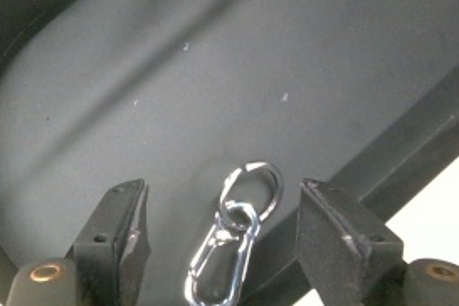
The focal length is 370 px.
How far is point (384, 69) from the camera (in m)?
0.164
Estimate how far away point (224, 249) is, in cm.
15.4
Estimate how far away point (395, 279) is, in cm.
7.1
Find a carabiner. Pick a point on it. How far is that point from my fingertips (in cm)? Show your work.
Where the fingertips would meet: at (219, 209), depth: about 11.4 cm
Carabiner: at (224, 236), depth: about 15.4 cm
Ahead = object depth - fingertip depth = 15.4 - 11.4 = 4.0 cm
Right of the fingertips: about 0.6 cm
Down from the fingertips: about 1.4 cm
Straight-line distance = sqrt(ahead^2 + right^2 + down^2) = sqrt(4.0^2 + 0.6^2 + 1.4^2) = 4.3 cm
